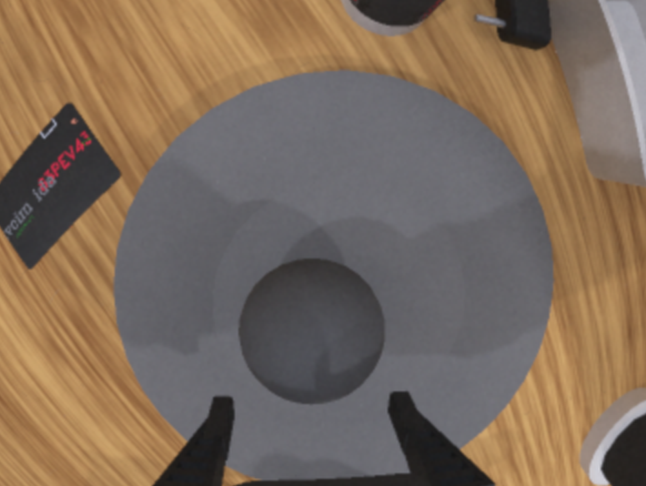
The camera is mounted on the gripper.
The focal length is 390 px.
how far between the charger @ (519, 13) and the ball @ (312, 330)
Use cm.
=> 17.7
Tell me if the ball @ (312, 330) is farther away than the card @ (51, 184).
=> no
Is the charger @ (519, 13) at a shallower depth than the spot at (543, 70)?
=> yes
